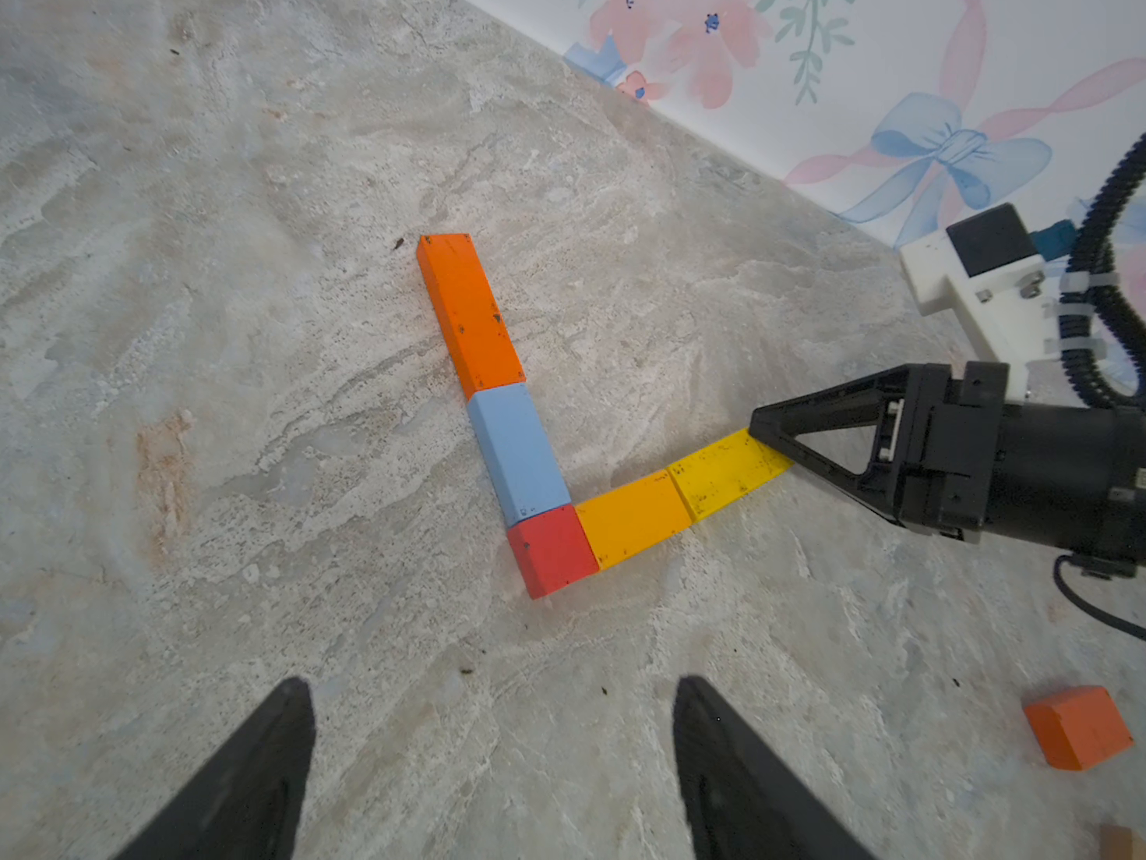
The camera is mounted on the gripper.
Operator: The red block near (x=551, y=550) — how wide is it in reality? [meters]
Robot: Roughly 0.033 meters
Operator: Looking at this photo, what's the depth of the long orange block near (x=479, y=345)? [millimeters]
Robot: Roughly 260 millimeters
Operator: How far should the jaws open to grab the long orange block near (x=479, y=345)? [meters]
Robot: Roughly 0.032 meters
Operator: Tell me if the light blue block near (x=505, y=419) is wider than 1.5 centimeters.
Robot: Yes
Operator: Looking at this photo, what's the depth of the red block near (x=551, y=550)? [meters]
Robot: Roughly 0.228 meters
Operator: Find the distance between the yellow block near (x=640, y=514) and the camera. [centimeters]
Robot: Roughly 25.2 centimeters
